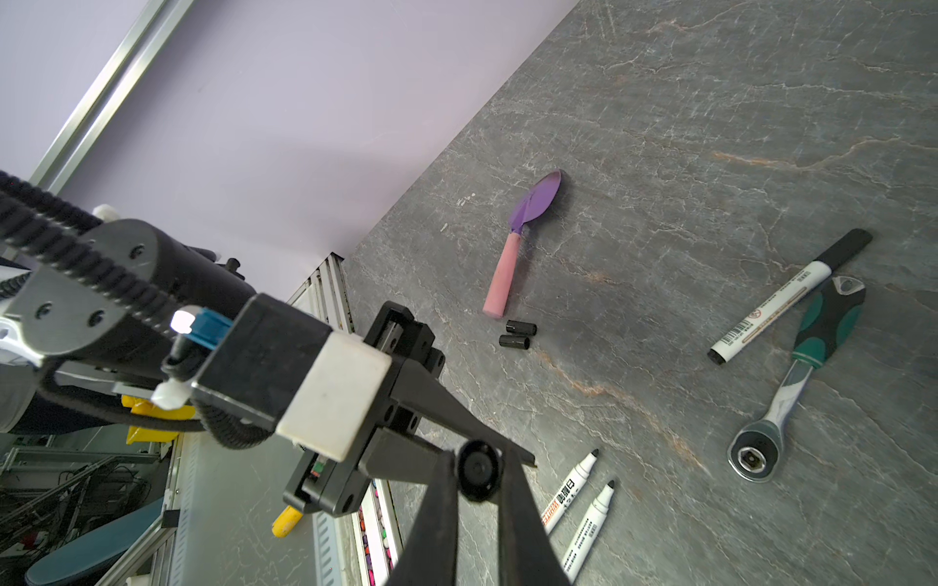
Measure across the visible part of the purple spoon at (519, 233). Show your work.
Actual size: about 19.3 cm
Endpoints: (485, 313), (545, 176)
Apparent size = sqrt((545 - 485)^2 + (313 - 176)^2) = 150 px
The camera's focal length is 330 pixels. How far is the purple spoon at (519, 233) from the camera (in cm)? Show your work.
Depth = focal length * actual size / apparent size = 330 * 19.3 / 150 = 42.5 cm
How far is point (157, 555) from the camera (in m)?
0.64
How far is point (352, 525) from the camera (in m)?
0.41
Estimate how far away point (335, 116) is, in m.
0.56
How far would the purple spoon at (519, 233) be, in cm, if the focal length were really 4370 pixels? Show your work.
Depth = focal length * actual size / apparent size = 4370 * 19.3 / 150 = 562.3 cm
